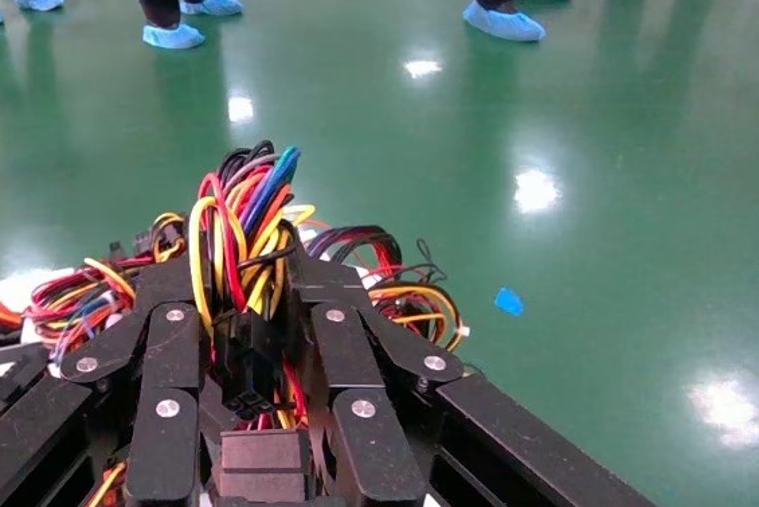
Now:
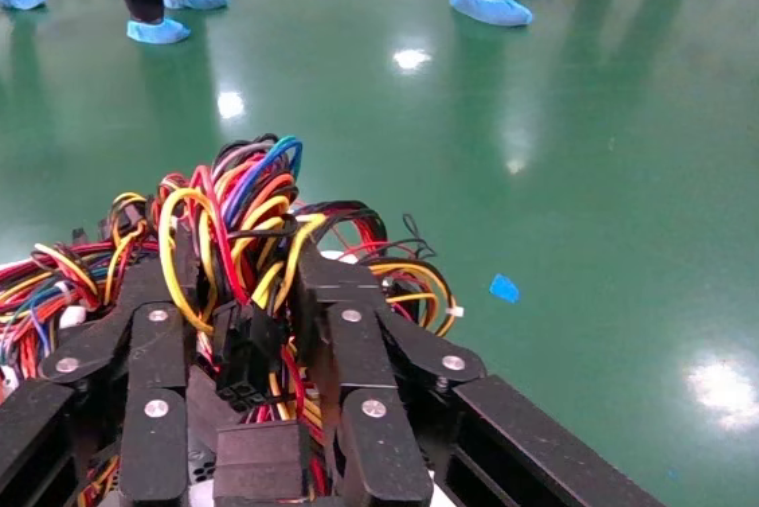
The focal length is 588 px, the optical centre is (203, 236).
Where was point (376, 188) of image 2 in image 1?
[386, 203]
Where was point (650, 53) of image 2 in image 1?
[661, 71]
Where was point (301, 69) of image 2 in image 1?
[314, 78]
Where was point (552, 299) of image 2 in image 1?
[556, 313]
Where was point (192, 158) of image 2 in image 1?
[203, 163]
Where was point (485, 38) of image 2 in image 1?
[497, 52]
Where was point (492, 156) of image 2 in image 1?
[501, 171]
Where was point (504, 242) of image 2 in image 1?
[510, 256]
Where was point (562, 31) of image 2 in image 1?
[573, 47]
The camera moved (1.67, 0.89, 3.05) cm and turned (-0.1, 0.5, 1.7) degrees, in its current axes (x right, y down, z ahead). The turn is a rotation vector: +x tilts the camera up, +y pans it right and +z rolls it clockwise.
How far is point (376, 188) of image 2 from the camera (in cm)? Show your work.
Same point in image 1: (386, 203)
Lens distortion: small
Corrected for the turn = (386, 203) rotated by (0.1, -0.5, -1.7) degrees = (379, 197)
Shift in y = 197 − 188 = 9 px, too small to triangulate
Depth ≈ 162.7 cm
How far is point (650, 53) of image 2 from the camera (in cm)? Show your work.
Same point in image 1: (661, 71)
Lens distortion: small
Corrected for the turn = (661, 71) rotated by (0.1, -0.5, -1.7) degrees = (648, 58)
Shift in y = 58 − 53 = 5 px, too small to triangulate
Depth ≈ 193.8 cm
